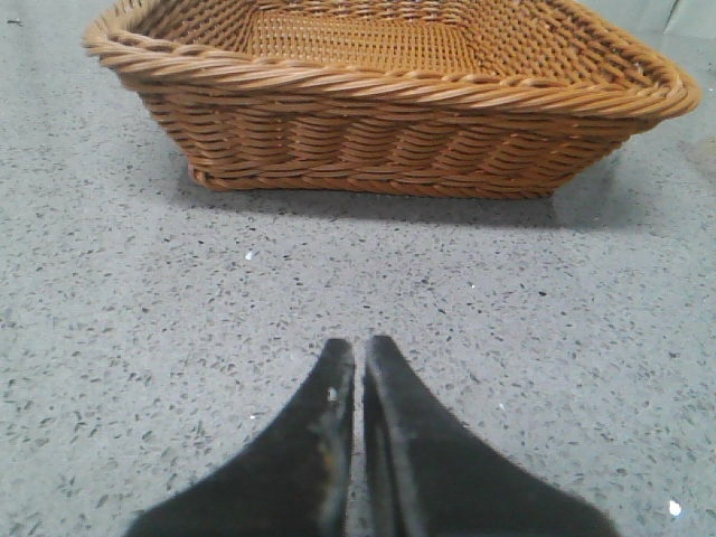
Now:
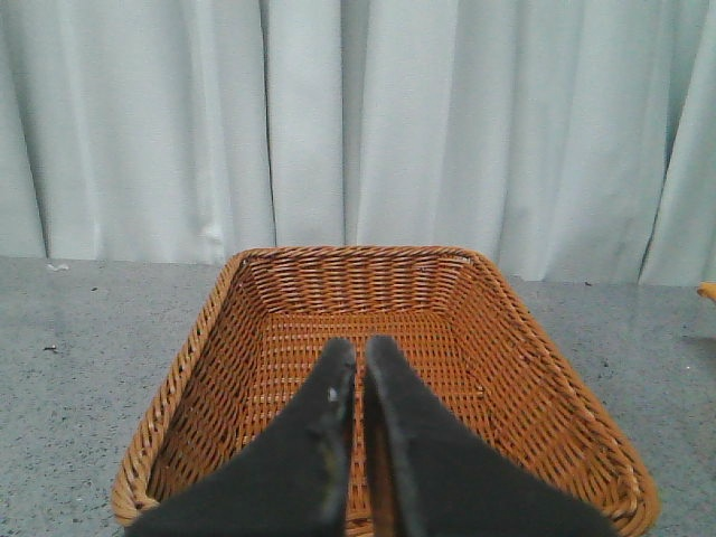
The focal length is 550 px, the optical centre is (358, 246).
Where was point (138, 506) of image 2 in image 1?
[116, 39]
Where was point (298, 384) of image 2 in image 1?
[294, 58]
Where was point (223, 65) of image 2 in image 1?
out of view
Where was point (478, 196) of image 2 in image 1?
out of view
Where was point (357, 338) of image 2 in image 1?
[359, 34]
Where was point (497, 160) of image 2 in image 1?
out of view
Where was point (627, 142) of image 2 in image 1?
out of view
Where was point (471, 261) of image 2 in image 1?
out of view
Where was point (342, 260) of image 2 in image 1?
out of view
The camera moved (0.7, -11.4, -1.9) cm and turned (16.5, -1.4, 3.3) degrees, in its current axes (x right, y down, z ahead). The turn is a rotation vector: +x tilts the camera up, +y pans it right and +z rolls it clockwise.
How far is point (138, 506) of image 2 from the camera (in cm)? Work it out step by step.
Match in image 1: (116, 39)
Lens distortion: small
With the camera's turn undone = (116, 39) rotated by (-16.5, 1.4, -3.3) degrees = (139, 220)
Disparity in y = 220 - 506 = -286 px
Pixels from centre = 220 - 246 = -26 px
Depth = (focal length * move down - pixels from centre * move ahead) / disparity = (550 * (-11.4) - (-26) * (-1.9)) / (-286) = (-6270 - 49.4) / (-286) = -6319.4 / (-286) = 22.1 cm
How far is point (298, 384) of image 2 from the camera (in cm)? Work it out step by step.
Match in image 1: (294, 58)
Lens distortion: small
With the camera's turn undone = (294, 58) rotated by (-16.5, 1.4, -3.3) degrees = (305, 227)
Disparity in y = 227 - 384 = -157 px
Pixels from centre = 227 - 246 = -19 px
Depth = (focal length * move down - pixels from centre * move ahead) / disparity = (550 * (-11.4) - (-19) * (-1.9)) / (-157) = (-6270 - 36.1) / (-157) = -6306.1 / (-157) = 40.2 cm
